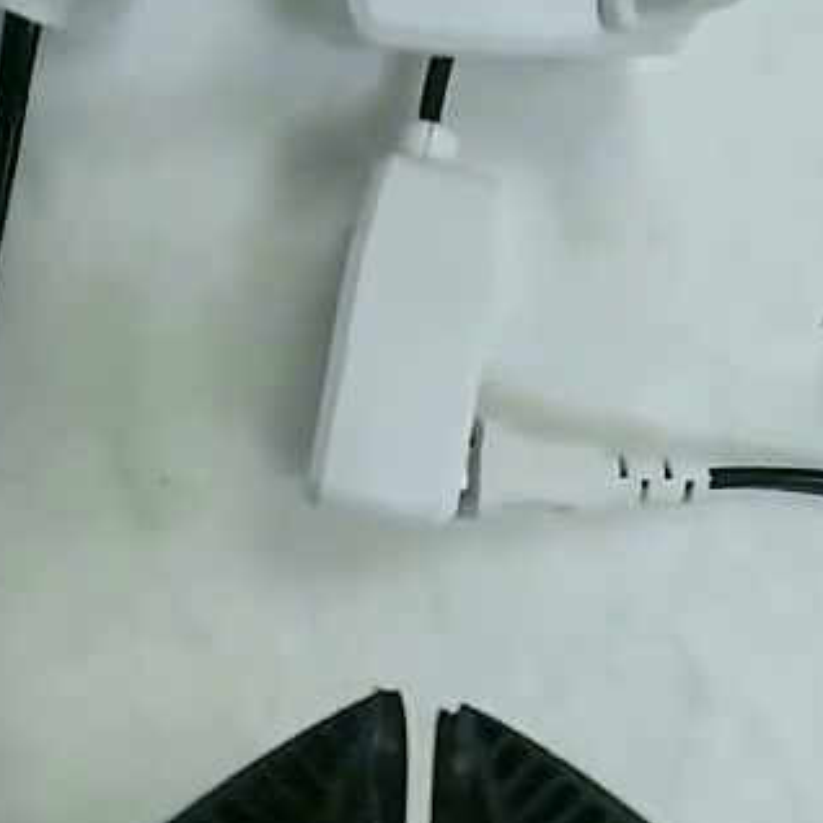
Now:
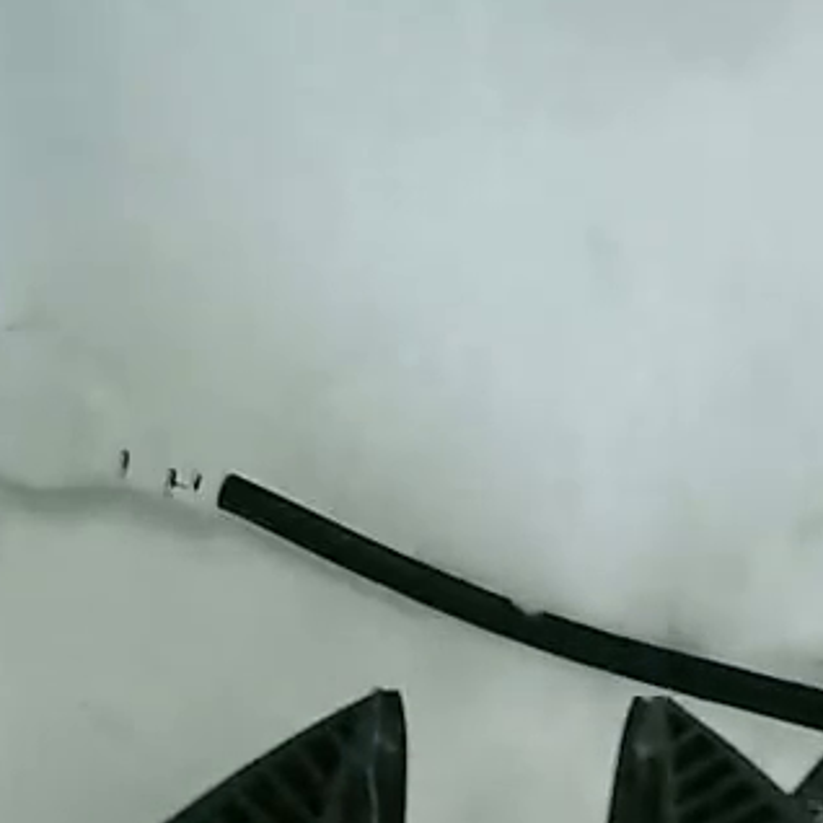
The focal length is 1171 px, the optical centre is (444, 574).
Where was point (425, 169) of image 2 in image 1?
out of view
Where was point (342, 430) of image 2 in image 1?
out of view
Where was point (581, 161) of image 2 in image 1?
out of view
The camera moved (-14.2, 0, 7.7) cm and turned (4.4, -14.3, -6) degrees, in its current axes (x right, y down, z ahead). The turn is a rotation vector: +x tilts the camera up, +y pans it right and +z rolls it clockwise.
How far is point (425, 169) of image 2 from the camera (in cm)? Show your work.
In image 1: out of view, so can't triangulate
Depth ≈ 16.9 cm
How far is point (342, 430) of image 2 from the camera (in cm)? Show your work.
In image 1: out of view, so can't triangulate
Depth ≈ 17.9 cm
